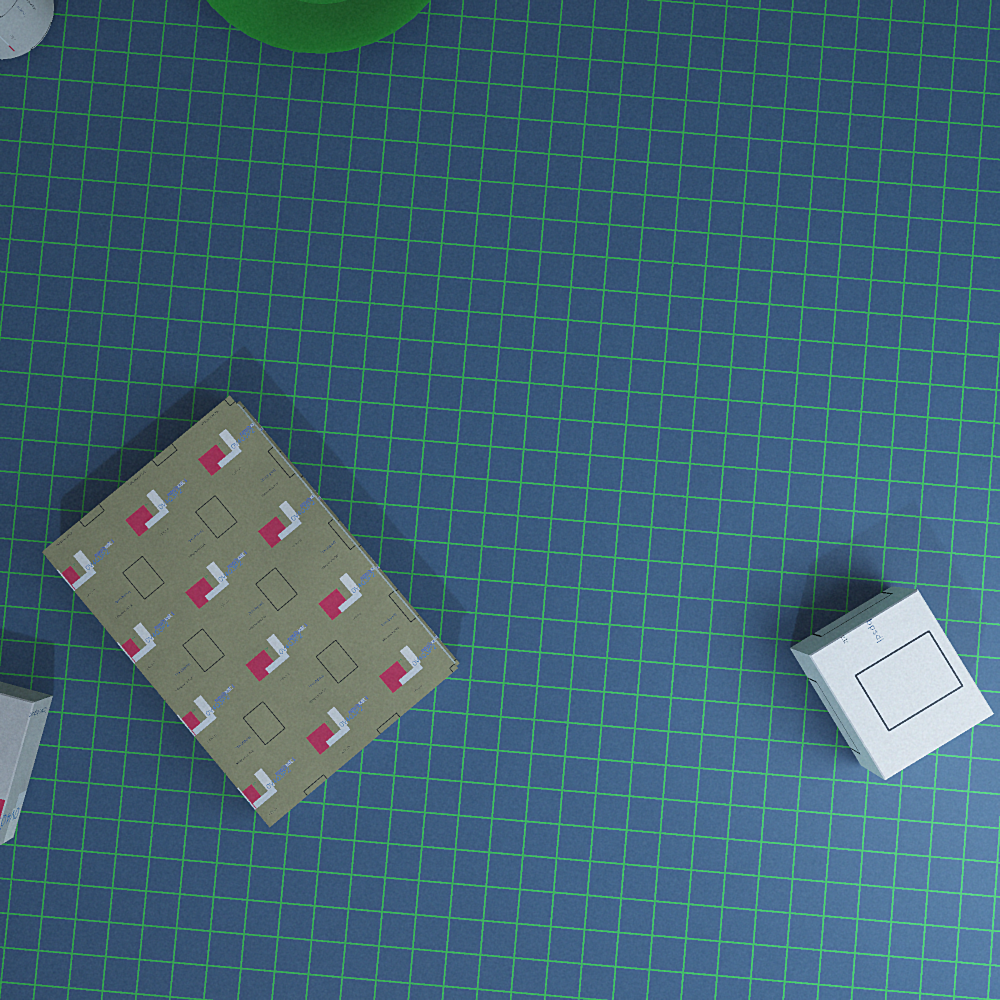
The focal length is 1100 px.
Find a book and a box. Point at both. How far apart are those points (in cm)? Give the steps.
Book: at (251, 609), depth ≈ 63.0 cm
Box: at (891, 681), depth ≈ 61.2 cm
Difference across the image ≈ 36.1 cm
Depth difference = 63.0 − 61.2 = 1.8 cm
Distance = √(difference across the image² + depth difference²) = √(36.1² + 1.8²) = 36.1 cm
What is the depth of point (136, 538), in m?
0.631
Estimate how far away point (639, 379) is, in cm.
66.1
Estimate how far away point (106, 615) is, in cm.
63.0
